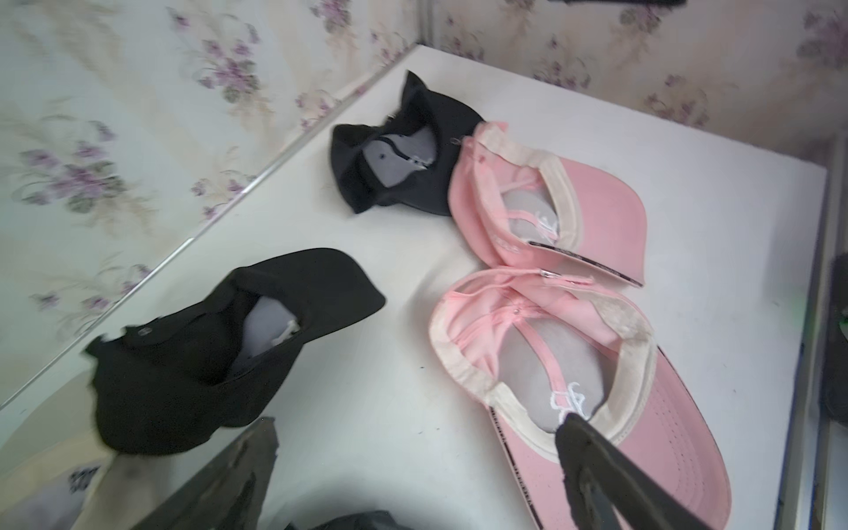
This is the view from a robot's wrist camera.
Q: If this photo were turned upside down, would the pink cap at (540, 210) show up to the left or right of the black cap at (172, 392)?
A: left
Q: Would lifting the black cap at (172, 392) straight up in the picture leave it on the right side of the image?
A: no
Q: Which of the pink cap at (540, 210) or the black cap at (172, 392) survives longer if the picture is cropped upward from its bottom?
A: the pink cap
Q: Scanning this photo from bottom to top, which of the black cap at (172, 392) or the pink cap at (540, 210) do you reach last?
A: the pink cap
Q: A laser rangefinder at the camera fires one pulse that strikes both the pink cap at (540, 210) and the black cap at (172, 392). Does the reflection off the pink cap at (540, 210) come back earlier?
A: no
